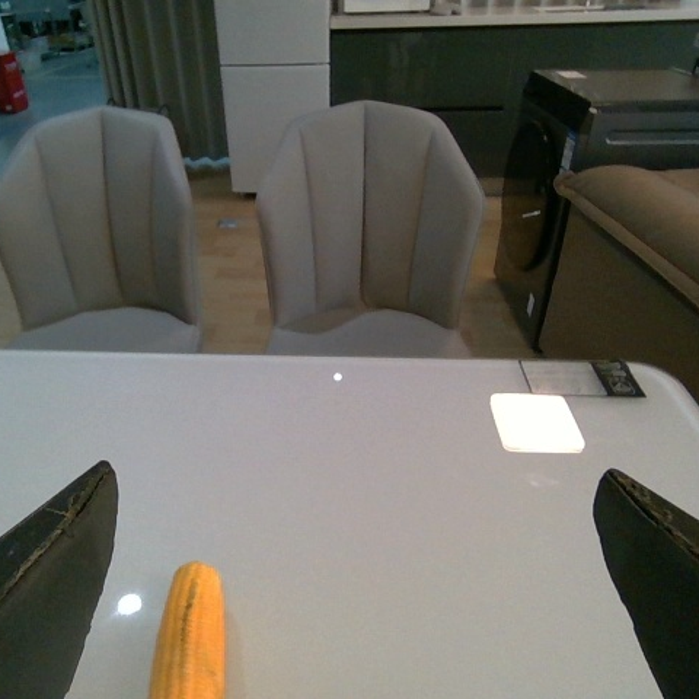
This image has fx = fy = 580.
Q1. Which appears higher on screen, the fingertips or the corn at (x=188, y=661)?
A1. the fingertips

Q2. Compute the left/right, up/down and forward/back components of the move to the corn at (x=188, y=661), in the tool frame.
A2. left by 0.084 metres / down by 0.279 metres / forward by 0.142 metres

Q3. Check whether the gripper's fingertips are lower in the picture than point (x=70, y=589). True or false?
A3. false

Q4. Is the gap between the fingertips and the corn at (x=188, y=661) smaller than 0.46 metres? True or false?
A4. true

